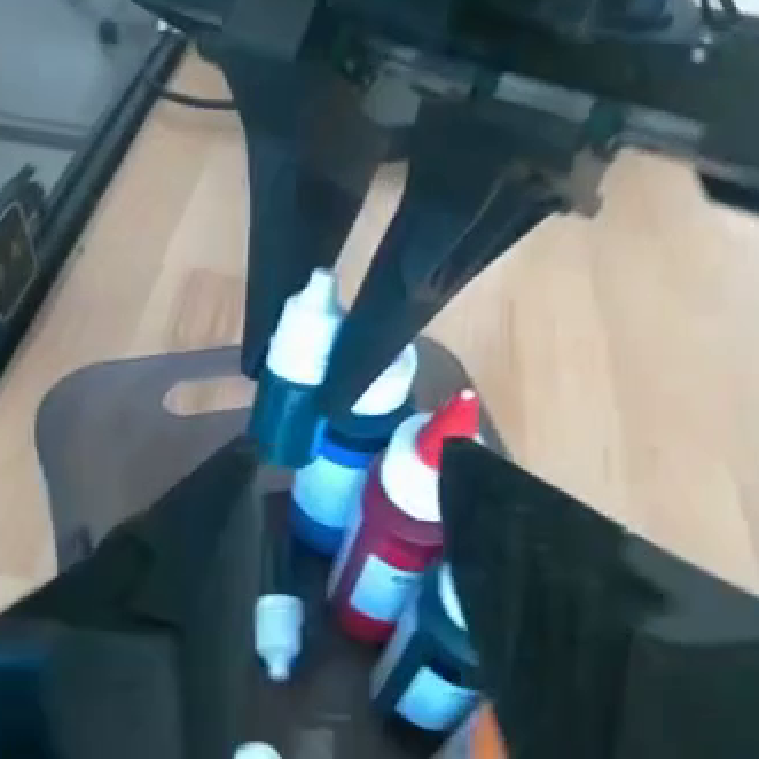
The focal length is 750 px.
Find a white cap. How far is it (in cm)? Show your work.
Pixel: (303, 338)
Endpoints: (290, 379), (325, 269)
Apparent span = √((325 - 290)² + (379 - 269)²) = 115 px
Real span ≈ 2.7 cm
Distance from the camera = focal length × real span / apparent span = 750 × 2.7 / 115 = 17.6 cm
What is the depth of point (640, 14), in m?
0.136
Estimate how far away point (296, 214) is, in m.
0.175
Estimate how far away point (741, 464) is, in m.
0.333
